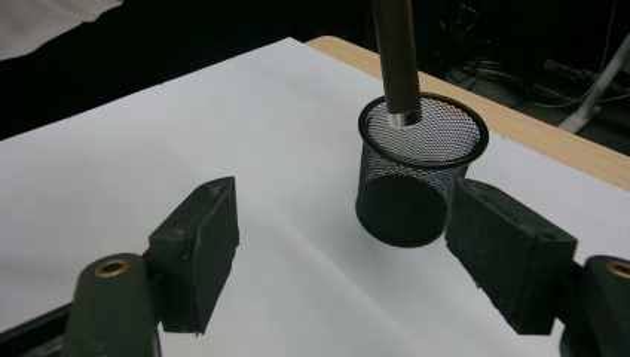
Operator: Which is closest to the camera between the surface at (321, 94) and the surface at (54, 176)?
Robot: Pretty sure it's the surface at (54, 176).
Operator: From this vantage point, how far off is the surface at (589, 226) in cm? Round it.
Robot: I'd estimate 28 cm.
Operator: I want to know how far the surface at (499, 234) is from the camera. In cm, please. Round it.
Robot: 8 cm from the camera.
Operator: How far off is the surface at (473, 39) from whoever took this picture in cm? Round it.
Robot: 177 cm from the camera.
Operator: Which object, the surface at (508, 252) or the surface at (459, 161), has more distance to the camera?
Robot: The surface at (459, 161) sits farther back.
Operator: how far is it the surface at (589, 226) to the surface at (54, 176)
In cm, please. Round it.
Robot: The distance is about 53 cm.
